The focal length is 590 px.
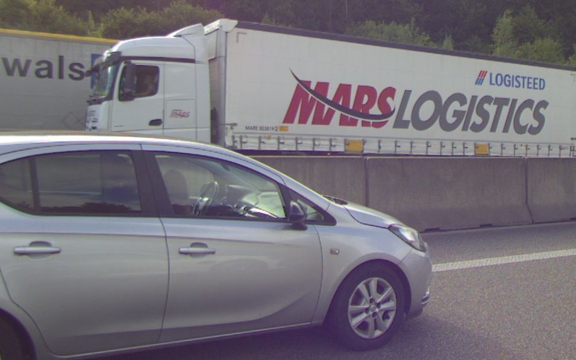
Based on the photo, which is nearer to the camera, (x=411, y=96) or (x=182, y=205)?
(x=182, y=205)

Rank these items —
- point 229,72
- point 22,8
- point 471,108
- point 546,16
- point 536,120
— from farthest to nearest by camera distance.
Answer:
1. point 546,16
2. point 22,8
3. point 536,120
4. point 471,108
5. point 229,72

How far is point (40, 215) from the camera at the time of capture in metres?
3.31

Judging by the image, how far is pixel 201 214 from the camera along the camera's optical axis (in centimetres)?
376

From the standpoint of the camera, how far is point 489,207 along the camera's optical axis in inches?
404

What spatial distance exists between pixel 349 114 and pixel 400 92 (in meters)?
1.91

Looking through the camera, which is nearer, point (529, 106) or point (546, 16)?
point (529, 106)

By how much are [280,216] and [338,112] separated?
493 inches

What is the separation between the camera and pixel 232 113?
15.0 metres

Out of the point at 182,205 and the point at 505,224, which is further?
the point at 505,224

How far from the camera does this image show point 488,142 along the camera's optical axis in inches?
742

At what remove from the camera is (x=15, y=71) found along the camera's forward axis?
16828 mm

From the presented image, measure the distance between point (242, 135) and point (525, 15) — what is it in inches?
2512

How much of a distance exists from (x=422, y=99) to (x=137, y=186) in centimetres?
1510

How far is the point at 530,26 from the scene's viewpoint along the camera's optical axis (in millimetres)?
64697

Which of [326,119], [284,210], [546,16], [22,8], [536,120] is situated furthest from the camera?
[546,16]

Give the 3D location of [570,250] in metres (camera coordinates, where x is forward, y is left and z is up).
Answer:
(7.72, -3.76, -0.91)

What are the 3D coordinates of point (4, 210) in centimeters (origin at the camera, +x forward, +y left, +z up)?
(329, 150, -15)

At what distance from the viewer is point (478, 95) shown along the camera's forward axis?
732 inches

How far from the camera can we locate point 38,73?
1707 centimetres

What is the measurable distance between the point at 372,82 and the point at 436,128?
9.00 feet

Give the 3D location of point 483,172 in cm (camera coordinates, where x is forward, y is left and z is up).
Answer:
(1027, -346, 13)

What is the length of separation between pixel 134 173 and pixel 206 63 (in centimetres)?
1143
